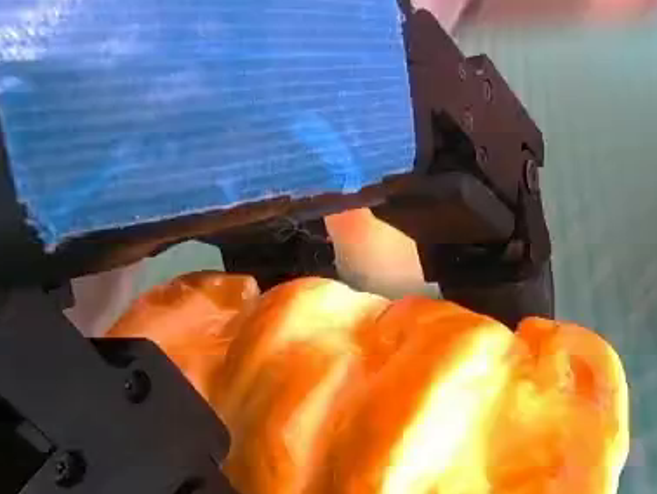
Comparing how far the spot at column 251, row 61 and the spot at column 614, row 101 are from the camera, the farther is the spot at column 614, row 101.
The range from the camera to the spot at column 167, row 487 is 3 inches.
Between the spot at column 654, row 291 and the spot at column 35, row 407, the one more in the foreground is the spot at column 35, row 407.
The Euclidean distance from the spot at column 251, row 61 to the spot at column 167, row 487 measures 2 inches.
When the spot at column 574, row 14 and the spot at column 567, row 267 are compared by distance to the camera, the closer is the spot at column 567, row 267.
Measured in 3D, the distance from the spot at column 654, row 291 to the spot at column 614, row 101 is 5 inches.
